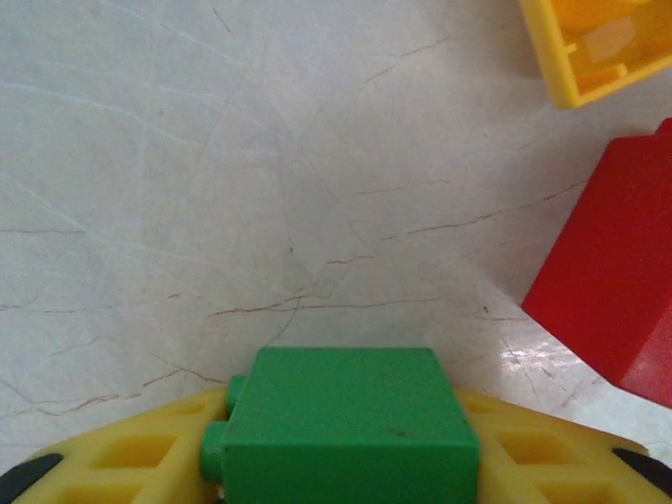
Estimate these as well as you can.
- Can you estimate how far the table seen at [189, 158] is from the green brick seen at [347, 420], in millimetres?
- Roughly 58 mm in a straight line.
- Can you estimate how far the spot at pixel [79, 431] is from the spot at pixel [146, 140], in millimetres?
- Roughly 70 mm in a straight line.
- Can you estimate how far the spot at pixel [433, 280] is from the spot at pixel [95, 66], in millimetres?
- Roughly 79 mm in a straight line.
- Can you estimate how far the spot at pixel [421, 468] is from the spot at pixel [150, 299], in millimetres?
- Roughly 63 mm in a straight line.
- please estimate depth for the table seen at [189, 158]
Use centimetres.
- Somewhere near 8.2 cm.
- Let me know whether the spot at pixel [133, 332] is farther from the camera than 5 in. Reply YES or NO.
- NO
